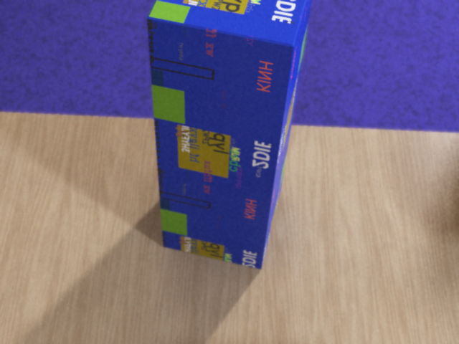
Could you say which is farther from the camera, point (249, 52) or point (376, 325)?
point (376, 325)

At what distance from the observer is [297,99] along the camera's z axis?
5.086 feet

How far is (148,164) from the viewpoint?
525 millimetres

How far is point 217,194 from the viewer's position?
0.418m

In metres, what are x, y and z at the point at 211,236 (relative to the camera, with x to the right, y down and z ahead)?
(-0.012, 0.041, 0.456)

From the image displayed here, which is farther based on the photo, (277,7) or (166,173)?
(166,173)

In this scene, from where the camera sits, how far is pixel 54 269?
0.469 meters

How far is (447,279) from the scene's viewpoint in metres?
0.475

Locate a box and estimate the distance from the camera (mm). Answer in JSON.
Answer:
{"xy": [223, 119], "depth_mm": 365}

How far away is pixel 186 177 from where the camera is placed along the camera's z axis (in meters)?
0.412

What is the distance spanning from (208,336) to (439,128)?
1.182m

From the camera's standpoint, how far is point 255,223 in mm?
432

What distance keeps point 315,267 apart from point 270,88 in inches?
6.97

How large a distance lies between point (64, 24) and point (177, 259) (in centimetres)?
130.8

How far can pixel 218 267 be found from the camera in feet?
1.556

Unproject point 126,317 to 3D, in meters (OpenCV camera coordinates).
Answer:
(-0.065, 0.092, 0.450)

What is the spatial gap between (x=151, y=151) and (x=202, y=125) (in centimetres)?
16.6

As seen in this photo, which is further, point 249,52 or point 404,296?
point 404,296
